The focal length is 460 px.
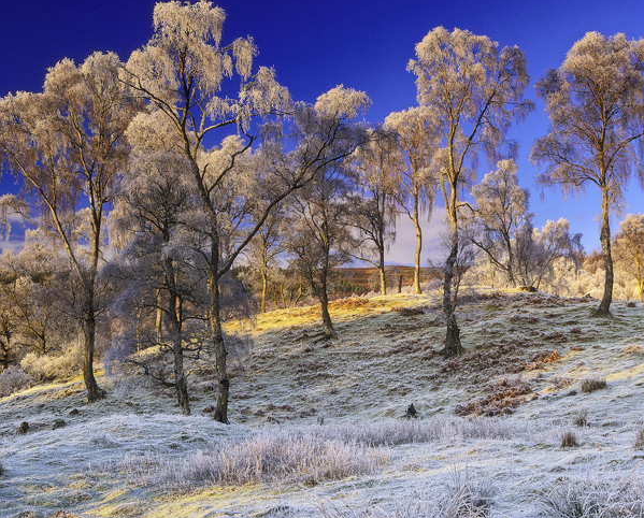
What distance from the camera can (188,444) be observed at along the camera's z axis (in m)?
8.22

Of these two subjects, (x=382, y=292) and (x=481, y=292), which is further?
(x=382, y=292)

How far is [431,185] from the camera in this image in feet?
95.2

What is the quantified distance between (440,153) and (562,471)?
19388 mm

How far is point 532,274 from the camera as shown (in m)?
49.7

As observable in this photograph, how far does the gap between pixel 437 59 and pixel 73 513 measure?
65.0ft

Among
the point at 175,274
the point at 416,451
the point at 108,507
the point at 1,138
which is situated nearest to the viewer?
the point at 108,507

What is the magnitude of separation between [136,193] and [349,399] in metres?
10.0

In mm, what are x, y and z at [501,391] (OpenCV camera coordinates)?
(5448, 4028, 13433)

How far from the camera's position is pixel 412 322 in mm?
25042

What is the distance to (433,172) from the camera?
2792 centimetres

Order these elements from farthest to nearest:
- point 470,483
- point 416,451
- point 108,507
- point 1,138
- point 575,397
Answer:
point 1,138 → point 575,397 → point 416,451 → point 108,507 → point 470,483

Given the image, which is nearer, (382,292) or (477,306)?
(477,306)

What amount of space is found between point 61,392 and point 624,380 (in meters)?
23.0

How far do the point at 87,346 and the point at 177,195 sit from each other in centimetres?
825

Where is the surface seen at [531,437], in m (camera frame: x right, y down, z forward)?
(3.17, 2.71, 6.64)

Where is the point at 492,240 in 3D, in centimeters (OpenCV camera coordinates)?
(1361, -145, 3606)

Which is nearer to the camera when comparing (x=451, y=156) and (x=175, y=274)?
(x=175, y=274)

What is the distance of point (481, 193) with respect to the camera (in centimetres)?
3729

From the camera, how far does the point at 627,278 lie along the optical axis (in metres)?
45.9

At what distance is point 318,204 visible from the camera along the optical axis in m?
23.9

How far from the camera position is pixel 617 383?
11.5 m

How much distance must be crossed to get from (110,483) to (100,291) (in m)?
17.4
